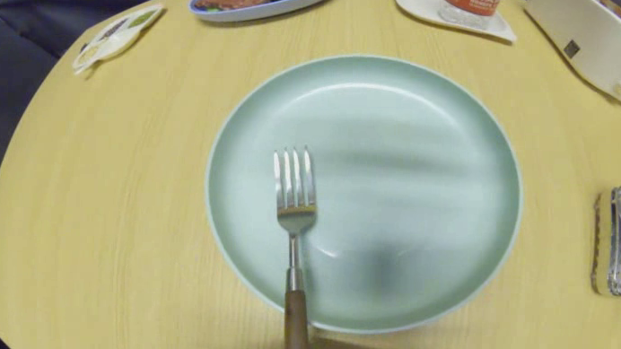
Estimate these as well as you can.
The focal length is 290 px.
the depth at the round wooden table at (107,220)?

approx. 20.3 cm

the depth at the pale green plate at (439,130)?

approx. 18.9 cm

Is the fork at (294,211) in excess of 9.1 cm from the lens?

yes

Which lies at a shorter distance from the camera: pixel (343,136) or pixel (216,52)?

pixel (343,136)

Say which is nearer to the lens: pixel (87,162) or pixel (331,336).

pixel (331,336)

